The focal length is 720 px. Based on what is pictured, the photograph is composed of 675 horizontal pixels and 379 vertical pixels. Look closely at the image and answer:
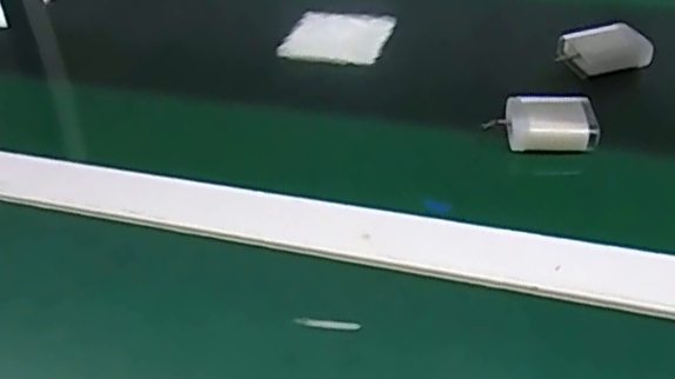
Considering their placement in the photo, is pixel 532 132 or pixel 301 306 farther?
pixel 532 132

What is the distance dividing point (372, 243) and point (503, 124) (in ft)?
0.44

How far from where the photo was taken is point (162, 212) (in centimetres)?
44.4

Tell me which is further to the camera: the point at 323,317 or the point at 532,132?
the point at 532,132

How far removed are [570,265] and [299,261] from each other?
0.14m

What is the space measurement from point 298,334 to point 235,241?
73 millimetres

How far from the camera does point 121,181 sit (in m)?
0.45

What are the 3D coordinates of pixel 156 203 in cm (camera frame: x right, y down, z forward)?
(-11.2, 0.8, 44.4)

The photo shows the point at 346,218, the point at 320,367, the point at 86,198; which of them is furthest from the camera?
the point at 86,198

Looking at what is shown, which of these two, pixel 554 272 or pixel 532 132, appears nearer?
pixel 554 272

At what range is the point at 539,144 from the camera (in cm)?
44.6

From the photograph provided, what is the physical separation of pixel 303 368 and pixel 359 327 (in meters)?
0.03

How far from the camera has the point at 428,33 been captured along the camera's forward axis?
0.82 meters

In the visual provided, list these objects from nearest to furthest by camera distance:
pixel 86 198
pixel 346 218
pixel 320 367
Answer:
1. pixel 320 367
2. pixel 346 218
3. pixel 86 198

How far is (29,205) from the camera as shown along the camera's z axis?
1.444ft

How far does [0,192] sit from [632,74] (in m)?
0.43

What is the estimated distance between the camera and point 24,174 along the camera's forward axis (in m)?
0.46

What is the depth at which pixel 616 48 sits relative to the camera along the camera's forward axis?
1.655ft

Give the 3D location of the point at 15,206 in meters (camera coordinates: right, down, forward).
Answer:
(-0.196, 0.010, 0.438)

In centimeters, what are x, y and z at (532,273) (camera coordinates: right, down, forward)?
(9.9, 4.3, 36.4)

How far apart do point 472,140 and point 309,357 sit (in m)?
0.18

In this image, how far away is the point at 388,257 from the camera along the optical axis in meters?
0.38

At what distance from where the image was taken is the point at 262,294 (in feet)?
1.24
